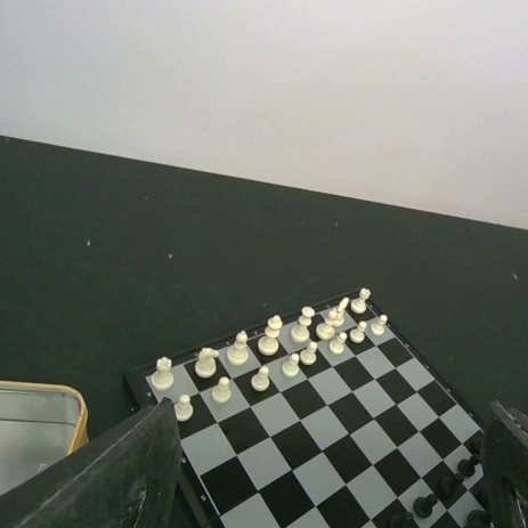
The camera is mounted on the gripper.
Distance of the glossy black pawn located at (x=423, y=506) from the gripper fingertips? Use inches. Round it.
12 in.

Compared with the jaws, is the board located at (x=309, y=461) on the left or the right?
Left.

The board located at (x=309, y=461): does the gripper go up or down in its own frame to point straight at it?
Down.

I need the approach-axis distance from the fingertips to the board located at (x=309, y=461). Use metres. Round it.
0.19 m.

